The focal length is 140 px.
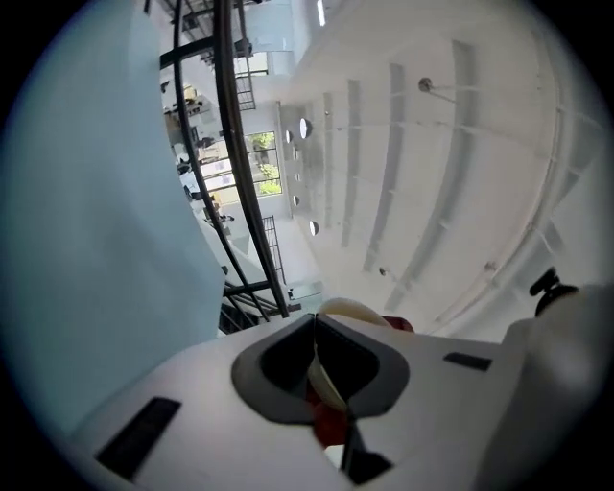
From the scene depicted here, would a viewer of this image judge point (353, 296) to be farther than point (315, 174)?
No

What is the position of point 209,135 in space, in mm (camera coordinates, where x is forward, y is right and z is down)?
(5134, -4815, -5253)

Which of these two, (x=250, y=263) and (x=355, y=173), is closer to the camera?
(x=250, y=263)

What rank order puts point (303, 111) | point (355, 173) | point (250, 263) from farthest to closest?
1. point (303, 111)
2. point (355, 173)
3. point (250, 263)

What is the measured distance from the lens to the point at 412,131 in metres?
2.098

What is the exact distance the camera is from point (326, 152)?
16.281ft

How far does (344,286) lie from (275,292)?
4.140 m

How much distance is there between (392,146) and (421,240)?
2132 millimetres

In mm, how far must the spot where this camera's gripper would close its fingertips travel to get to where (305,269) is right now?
5493

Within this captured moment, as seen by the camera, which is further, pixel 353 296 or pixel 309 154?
pixel 309 154

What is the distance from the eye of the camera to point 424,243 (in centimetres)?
239.7

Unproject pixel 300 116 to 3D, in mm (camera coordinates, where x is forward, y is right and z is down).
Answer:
(5469, -438, -6027)

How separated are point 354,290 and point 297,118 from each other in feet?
25.721

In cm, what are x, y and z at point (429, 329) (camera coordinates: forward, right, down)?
(226.7, 249.3, 177.3)

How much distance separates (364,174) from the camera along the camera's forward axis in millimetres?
3914

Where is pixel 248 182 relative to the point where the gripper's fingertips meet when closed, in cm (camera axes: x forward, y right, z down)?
(49.3, -28.7, -33.8)

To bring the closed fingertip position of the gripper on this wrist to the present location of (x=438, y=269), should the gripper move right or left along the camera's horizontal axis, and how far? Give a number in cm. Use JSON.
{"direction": "right", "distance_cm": 246.2}

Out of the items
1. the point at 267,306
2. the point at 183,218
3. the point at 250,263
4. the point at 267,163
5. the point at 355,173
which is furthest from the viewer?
the point at 267,163

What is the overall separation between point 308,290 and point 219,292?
18.528ft

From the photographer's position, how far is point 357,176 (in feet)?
13.825

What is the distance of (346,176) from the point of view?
4.524m

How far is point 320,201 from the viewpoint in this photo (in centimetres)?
678.4

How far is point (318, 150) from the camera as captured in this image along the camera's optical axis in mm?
5522

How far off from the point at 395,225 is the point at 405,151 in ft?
5.789

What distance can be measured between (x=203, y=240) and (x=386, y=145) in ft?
12.976

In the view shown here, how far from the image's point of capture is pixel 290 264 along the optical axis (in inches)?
226.47

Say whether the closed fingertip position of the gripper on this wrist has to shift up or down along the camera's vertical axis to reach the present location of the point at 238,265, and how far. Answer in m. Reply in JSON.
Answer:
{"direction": "down", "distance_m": 0.080}
